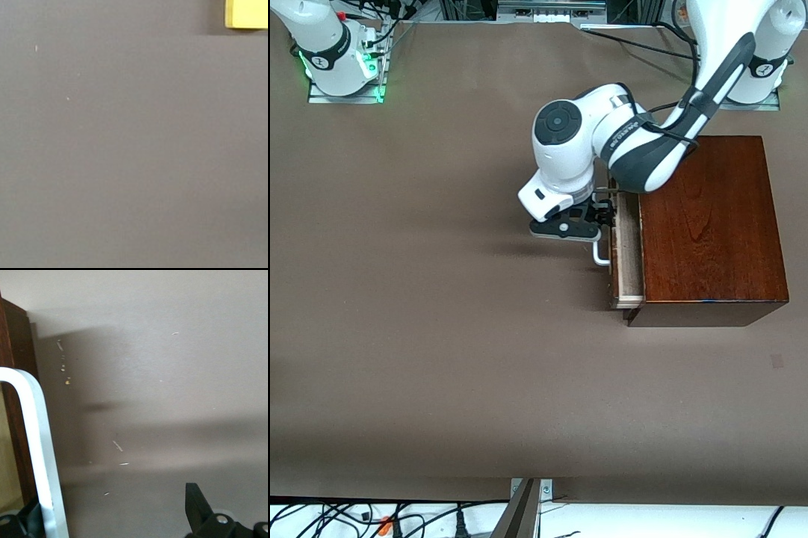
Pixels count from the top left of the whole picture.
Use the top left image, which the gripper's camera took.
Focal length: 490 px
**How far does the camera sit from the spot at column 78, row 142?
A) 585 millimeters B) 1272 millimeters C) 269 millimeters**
A) 585 millimeters

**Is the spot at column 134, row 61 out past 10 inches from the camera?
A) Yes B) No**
A) Yes

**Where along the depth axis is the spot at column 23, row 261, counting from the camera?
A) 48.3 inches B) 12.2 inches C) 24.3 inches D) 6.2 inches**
C) 24.3 inches

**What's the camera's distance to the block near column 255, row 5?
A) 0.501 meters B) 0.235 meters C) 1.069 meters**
A) 0.501 meters

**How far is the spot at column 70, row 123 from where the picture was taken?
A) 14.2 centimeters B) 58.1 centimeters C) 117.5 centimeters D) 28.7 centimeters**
B) 58.1 centimeters

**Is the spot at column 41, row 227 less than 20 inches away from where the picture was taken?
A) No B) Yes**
A) No

